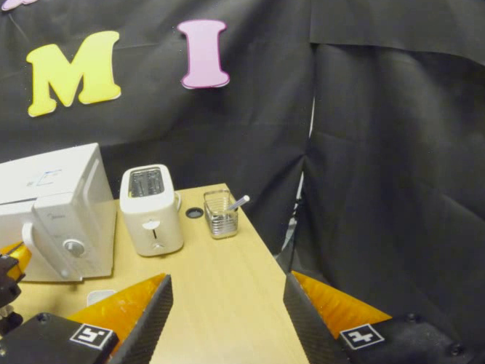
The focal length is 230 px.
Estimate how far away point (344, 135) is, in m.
0.741
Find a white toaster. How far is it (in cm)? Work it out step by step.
Position in the image: (149, 212)
Endpoints: (121, 213), (180, 208)
Size in the image = √((180 - 121)² + (213 - 208)²) = 59 px
Actual size ≈ 13.4 cm
Distance from the camera = focal length · actual size / size in the image = 230 · 13.4 / 59 = 52.2 cm
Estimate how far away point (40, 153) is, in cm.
68.8
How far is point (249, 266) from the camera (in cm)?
52.9
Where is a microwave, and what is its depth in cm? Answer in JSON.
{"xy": [44, 212], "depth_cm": 32.6}
